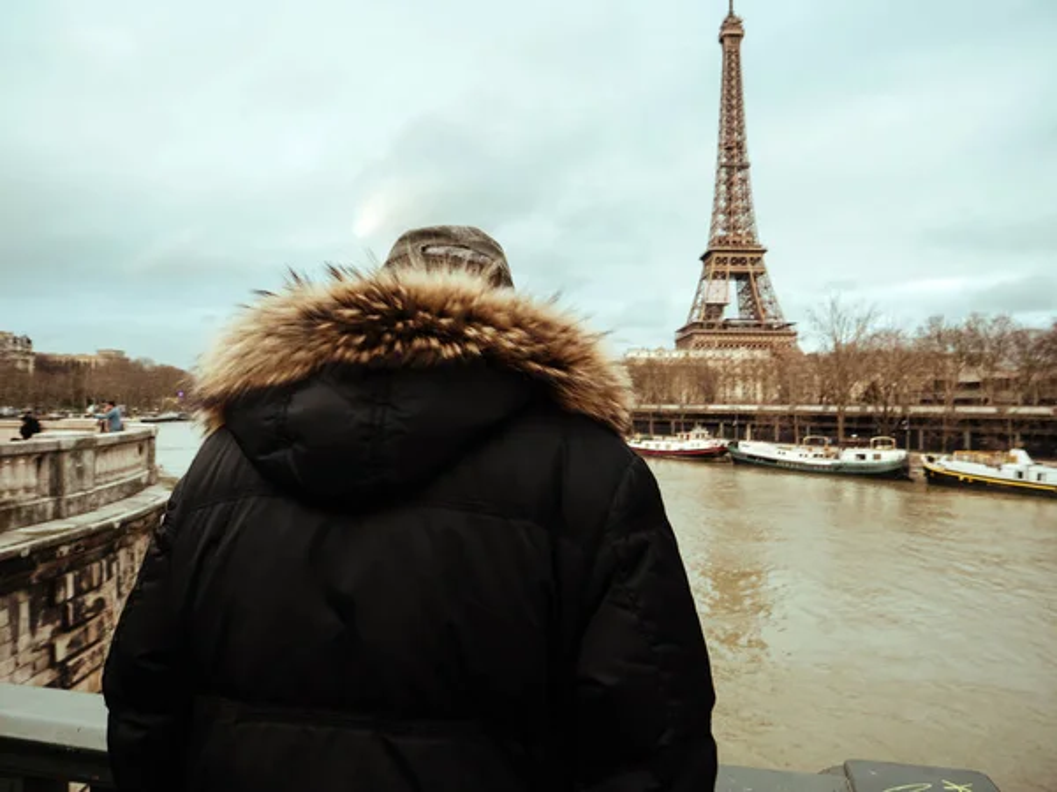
- What is the depth value of the jacket hood at (393, 375)?
A: 40.6 inches
B: 62.4 inches
- A
- So how long's the jacket hood at (393, 375)?
A: 56.5 inches
B: 33.6 inches
C: 19.9 inches
D: 11.9 inches
- C
- In this picture, how far from the camera is the fur trim?
A: 19.6 inches
B: 28.3 inches
C: 40.9 inches
D: 59.0 inches
- C
